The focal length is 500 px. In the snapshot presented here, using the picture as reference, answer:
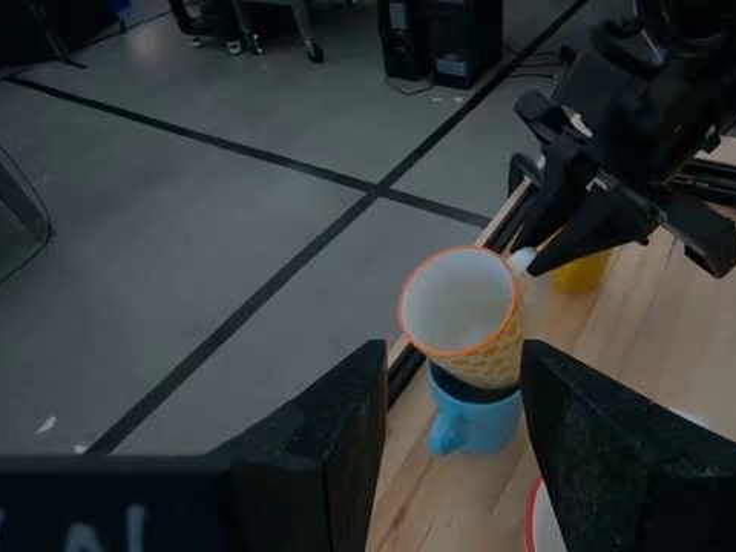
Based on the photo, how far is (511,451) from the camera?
0.44 m

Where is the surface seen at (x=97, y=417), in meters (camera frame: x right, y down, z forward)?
(-0.859, 0.454, 1.666)

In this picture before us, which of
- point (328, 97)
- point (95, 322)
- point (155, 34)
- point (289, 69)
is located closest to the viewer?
point (95, 322)

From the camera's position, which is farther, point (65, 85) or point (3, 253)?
point (65, 85)

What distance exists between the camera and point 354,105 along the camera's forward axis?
301.3 cm

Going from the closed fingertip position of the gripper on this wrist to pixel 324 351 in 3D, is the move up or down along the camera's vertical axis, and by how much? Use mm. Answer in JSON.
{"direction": "down", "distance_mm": 236}

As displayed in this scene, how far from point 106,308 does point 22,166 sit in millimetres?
1630

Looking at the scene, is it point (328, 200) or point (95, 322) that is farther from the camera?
point (328, 200)

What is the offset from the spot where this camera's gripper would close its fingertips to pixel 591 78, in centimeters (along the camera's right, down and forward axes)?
(10.8, -13.4, 16.8)

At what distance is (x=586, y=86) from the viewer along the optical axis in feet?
0.92

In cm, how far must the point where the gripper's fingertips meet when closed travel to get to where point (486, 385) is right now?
25.7

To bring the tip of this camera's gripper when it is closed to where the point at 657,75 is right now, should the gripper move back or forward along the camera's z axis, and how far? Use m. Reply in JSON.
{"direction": "forward", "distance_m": 0.141}

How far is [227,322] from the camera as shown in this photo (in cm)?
187.8

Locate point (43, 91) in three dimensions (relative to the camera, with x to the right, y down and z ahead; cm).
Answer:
(-244.7, -140.4, 401.7)

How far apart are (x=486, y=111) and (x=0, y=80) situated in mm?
4037

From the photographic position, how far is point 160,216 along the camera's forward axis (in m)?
2.48

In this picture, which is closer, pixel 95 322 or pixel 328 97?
pixel 95 322

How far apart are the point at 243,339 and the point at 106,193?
1.46 m

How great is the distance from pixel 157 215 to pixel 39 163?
3.816 feet

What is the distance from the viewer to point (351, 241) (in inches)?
82.73

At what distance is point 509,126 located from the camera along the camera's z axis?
256.2cm

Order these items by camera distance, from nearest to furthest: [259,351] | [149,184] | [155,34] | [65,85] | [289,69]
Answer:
[259,351], [149,184], [289,69], [65,85], [155,34]

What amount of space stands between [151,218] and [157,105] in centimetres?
138.0

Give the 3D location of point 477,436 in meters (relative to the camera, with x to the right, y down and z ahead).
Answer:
(0.094, 0.137, 0.416)

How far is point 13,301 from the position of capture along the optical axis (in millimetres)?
2194

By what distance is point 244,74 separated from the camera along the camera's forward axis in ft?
11.96

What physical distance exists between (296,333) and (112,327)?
737mm
